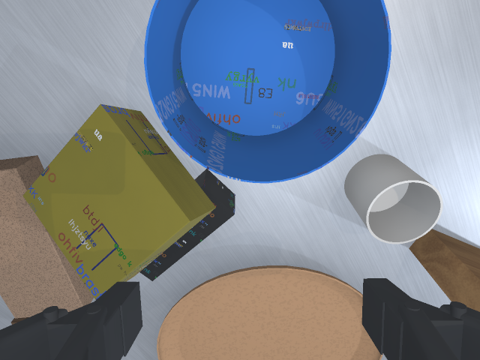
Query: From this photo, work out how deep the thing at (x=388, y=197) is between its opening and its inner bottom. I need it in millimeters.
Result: 43
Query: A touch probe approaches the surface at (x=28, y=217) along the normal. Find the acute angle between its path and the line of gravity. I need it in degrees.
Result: 0
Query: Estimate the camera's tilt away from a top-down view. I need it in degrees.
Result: 26
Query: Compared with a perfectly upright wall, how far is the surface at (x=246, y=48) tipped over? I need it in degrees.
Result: 90
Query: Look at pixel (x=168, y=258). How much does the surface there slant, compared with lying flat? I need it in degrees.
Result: 0
